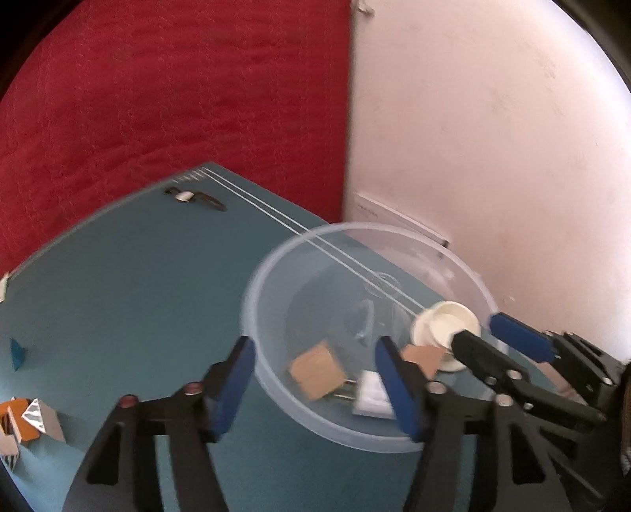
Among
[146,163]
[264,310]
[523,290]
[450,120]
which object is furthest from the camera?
[523,290]

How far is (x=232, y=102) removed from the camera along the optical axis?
46.3 centimetres

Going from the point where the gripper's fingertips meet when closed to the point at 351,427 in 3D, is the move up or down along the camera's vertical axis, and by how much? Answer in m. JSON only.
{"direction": "down", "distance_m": 0.069}

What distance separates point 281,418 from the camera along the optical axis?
148 mm

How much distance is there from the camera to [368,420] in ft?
0.484

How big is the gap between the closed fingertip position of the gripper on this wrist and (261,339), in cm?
4.7

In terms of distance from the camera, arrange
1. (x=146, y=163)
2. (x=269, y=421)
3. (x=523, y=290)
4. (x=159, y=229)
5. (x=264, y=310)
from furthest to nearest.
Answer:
(x=523, y=290), (x=146, y=163), (x=159, y=229), (x=264, y=310), (x=269, y=421)

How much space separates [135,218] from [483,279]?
0.895 meters

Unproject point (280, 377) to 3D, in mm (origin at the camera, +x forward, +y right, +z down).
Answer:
(140, -23, 62)

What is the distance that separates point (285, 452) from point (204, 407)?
9.7 cm

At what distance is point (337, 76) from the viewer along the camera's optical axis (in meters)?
0.588

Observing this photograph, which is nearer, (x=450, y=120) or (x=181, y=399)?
(x=181, y=399)

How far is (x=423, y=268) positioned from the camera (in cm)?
25.5

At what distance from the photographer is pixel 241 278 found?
245 mm

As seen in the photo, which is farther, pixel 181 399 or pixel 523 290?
pixel 523 290

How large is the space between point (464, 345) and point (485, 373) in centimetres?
2.3

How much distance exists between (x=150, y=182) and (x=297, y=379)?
1.821 feet

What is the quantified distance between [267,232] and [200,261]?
92mm

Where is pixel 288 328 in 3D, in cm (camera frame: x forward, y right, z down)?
(20.0, -2.4, 4.2)

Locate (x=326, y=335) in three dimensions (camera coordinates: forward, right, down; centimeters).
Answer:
(19.9, 0.8, 4.8)

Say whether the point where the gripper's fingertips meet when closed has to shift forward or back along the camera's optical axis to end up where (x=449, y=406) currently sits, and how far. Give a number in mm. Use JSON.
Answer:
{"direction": "back", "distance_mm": 67}

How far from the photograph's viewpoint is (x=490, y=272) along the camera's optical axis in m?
0.606

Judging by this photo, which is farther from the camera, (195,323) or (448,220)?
(448,220)

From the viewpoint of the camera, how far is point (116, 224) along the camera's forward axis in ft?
1.048

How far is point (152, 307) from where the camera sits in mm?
207

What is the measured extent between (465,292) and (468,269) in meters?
0.024

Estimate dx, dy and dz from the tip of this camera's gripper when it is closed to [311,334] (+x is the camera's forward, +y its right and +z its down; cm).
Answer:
(6.9, -0.5, 1.3)
